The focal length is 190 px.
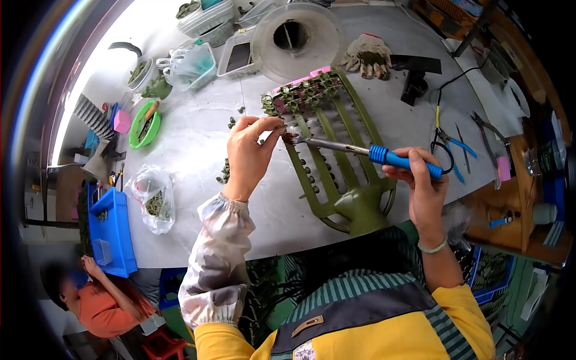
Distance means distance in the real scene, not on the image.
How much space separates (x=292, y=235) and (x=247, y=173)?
19.2cm

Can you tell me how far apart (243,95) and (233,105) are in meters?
0.041

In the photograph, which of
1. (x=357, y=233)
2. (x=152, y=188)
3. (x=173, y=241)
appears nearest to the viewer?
(x=357, y=233)

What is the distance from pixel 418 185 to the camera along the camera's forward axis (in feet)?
0.664

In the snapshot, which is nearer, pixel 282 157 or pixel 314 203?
pixel 314 203

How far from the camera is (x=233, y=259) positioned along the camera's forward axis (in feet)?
0.975

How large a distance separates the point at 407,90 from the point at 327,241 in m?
0.410

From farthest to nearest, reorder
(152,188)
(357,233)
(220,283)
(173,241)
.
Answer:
1. (173,241)
2. (152,188)
3. (357,233)
4. (220,283)

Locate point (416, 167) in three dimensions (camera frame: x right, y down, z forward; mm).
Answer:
(150, -27, 197)

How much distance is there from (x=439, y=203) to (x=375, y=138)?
181 millimetres

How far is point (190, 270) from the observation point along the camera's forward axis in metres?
0.263

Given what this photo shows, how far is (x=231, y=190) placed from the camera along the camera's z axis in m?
0.284

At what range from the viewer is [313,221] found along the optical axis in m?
0.398

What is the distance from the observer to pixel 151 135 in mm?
493

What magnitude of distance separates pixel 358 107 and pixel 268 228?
32.8 centimetres

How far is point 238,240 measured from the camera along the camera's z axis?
0.296 m

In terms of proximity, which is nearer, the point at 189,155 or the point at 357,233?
the point at 357,233

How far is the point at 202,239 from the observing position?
0.276 m

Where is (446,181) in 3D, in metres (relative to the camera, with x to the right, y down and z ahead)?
(0.211, -0.010, 0.199)

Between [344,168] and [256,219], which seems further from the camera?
[256,219]

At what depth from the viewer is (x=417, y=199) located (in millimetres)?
212

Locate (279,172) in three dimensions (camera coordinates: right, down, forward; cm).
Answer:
(-3.9, -3.8, 42.0)

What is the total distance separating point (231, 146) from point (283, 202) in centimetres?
18.4
